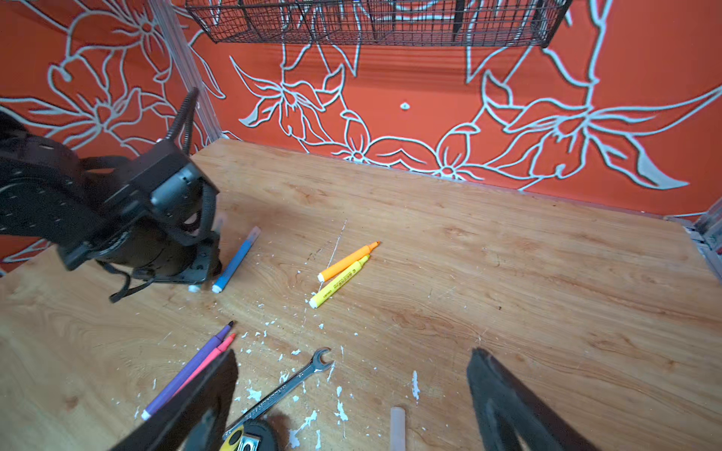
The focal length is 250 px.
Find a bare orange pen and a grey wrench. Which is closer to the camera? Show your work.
Bare orange pen: pixel (364, 251), depth ≈ 43.3 cm
Grey wrench: pixel (314, 367), depth ≈ 31.8 cm
Depths: 31.8 < 43.3
Closer: grey wrench
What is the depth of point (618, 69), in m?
0.394
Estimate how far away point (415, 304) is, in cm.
37.1
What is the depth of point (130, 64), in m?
0.607
